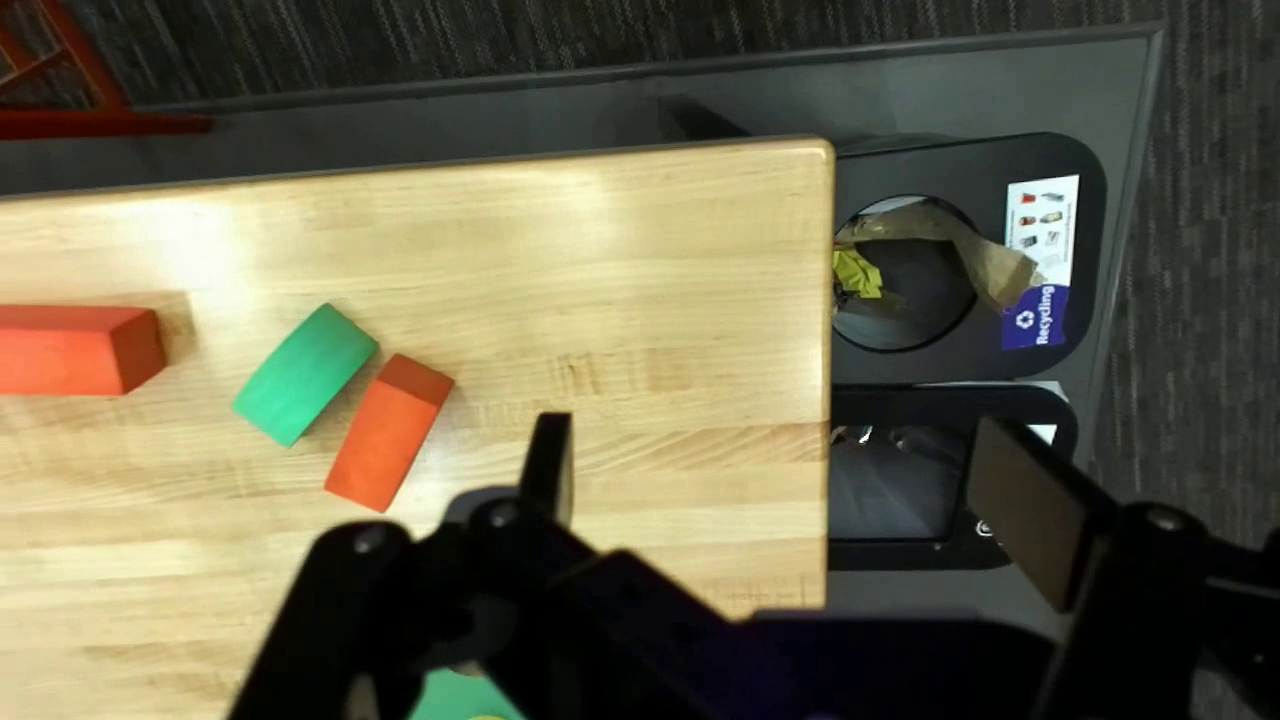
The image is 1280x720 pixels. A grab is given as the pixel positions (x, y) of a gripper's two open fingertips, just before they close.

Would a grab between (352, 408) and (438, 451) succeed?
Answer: Yes

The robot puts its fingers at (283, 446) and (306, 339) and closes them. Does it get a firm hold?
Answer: No

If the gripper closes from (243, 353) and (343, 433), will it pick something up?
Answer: Yes

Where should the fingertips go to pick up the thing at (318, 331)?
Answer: [[265, 338], [356, 408]]

